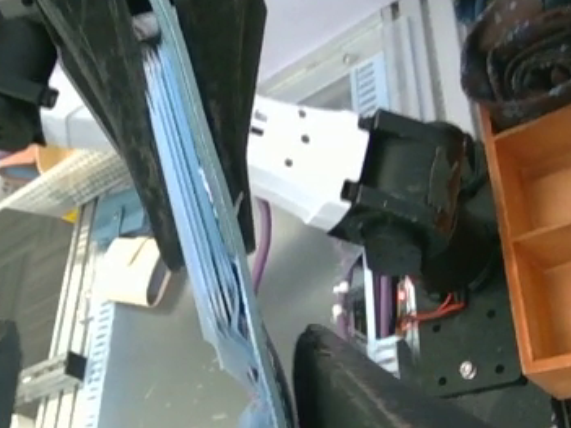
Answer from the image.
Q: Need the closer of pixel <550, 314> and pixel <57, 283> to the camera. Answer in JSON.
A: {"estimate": "pixel <550, 314>"}
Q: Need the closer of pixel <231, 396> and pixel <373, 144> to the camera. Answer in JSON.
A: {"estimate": "pixel <373, 144>"}
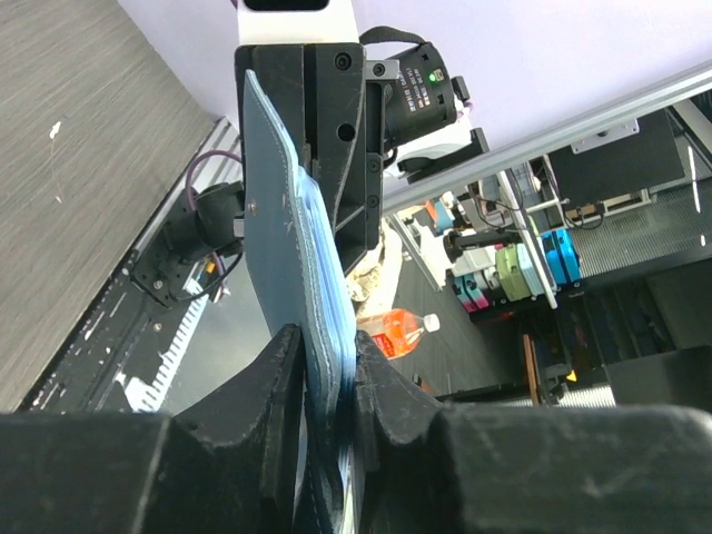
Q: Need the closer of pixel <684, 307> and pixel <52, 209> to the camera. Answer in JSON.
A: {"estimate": "pixel <52, 209>"}
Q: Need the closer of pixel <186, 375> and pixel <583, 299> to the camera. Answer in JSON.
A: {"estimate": "pixel <186, 375>"}
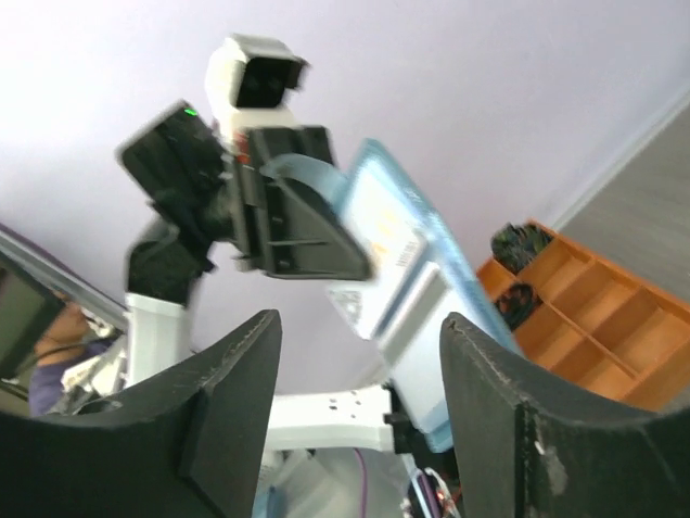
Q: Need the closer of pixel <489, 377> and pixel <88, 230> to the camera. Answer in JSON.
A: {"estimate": "pixel <489, 377>"}
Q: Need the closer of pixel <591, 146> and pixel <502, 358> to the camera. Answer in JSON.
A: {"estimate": "pixel <502, 358>"}
